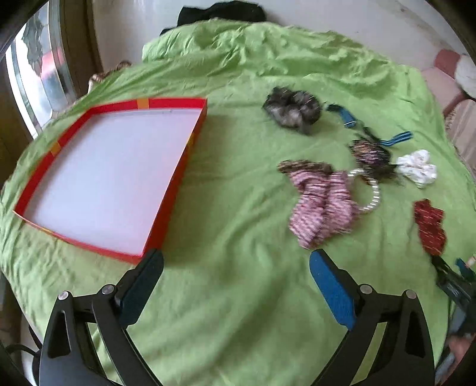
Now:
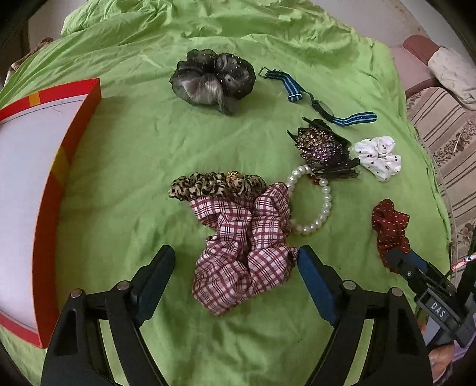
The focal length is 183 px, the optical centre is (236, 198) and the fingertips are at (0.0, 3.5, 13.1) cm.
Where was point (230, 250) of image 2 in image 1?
[316, 199]
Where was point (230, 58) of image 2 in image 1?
[304, 94]
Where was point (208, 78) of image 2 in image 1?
[292, 107]
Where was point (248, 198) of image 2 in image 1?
[326, 175]
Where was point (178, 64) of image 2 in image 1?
[268, 97]
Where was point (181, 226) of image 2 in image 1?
[282, 194]
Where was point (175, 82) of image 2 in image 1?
[268, 109]
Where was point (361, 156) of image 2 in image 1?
[402, 167]
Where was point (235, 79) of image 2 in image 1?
[309, 109]
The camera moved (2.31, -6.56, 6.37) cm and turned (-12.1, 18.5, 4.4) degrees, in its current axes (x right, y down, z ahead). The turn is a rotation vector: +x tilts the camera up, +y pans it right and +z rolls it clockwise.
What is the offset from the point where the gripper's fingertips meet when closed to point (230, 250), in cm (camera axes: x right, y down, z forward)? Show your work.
Same point in image 1: (316, 199)
Lens distortion: small
Corrected for the turn = (316, 199) rotated by (12.1, -18.5, -4.4) degrees = (252, 157)
Parallax in y = 157 − 250 = -93 px
Pixels from centre = 157 − 198 = -41 px
Depth = (focal length × move down − pixels from centre × move ahead) / parallax = (183 × (-6.56) − (-41) × 6.37) / (-93) = (-1200.48 − (-261.17)) / (-93) = -939.31 / (-93) = 10.1 cm
Right of the camera = (x − centre x) × depth / focal length = (230 − 236) × 10.1 / 183 = -0.3 cm
Down from the camera = (y − centre y) × depth / focal length = (250 − 198) × 10.1 / 183 = 2.9 cm
Offset = (right, down, depth) − fingertips = (-0.3, 2.9, 10.1) − (0.0, 3.5, 13.1) = (-0.3, -0.6, -3.0) cm
Between the fingers? maybe
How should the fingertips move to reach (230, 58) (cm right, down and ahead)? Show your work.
Same point in image 1: (304, 94)
Lens distortion: too large to triangulate
Depth by eye ≈ 15.0 cm
Right of the camera ≈ -0.6 cm
Down from the camera ≈ -14.6 cm
Offset = (right, down, depth) − fingertips = (-0.6, -14.6, 15.0) − (0.0, 3.5, 13.1) = (-0.6, -18.1, 1.9) cm
Between the fingers? no
